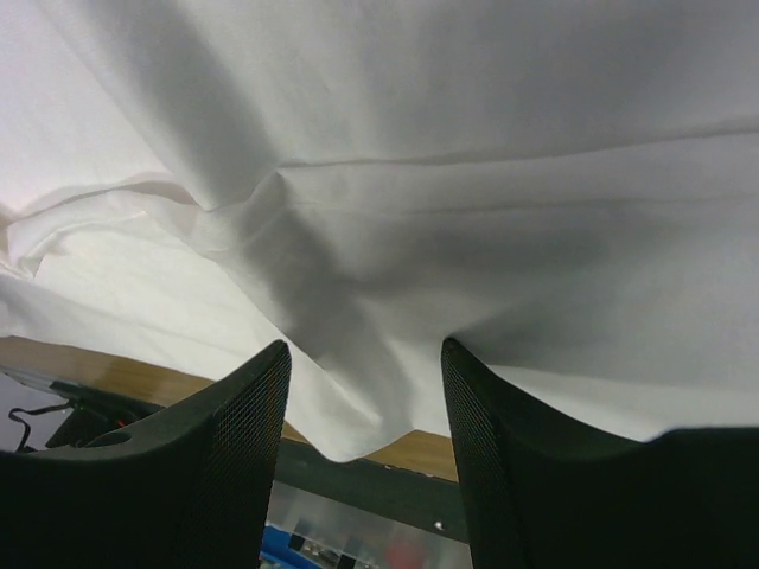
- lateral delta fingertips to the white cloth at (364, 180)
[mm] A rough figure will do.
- Right by 2 millimeters
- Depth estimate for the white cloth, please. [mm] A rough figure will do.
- About 106 millimeters
